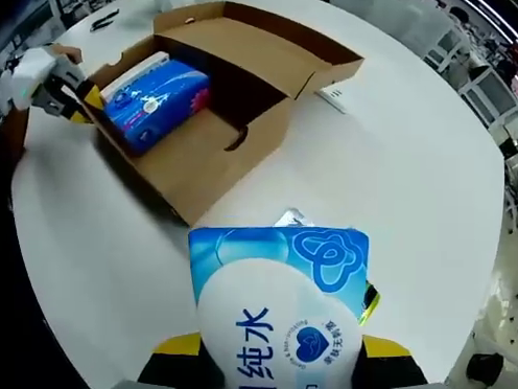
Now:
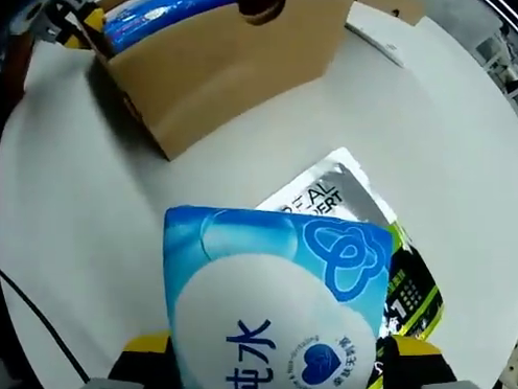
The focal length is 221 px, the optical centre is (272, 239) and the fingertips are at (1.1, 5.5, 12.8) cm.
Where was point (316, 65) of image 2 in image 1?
[275, 142]
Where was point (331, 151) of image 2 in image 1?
[296, 205]
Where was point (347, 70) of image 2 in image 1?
[301, 132]
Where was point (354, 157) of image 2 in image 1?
[317, 207]
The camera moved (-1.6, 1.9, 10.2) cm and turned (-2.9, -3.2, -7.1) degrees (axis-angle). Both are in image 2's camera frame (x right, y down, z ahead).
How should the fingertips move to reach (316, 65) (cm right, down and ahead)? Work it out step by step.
Match in image 1: (275, 142)
Lens distortion: too large to triangulate
Depth by eye ≈ 13.5 cm
Right of the camera ≈ 3.6 cm
Down from the camera ≈ -14.1 cm
From the fingertips = (right, down, depth) - fingertips = (3.6, -14.1, 13.5) - (1.1, 5.5, 12.8) = (2.5, -19.6, 0.7) cm
Between the fingers? no
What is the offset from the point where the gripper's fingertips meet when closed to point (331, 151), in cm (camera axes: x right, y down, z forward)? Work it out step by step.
Match in image 1: (296, 205)
Lens distortion: too large to triangulate
Depth by eye ≈ 14.8 cm
Right of the camera ≈ 4.3 cm
Down from the camera ≈ -6.5 cm
From the fingertips = (right, down, depth) - fingertips = (4.3, -6.5, 14.8) - (1.1, 5.5, 12.8) = (3.2, -12.0, 2.0) cm
Between the fingers? no
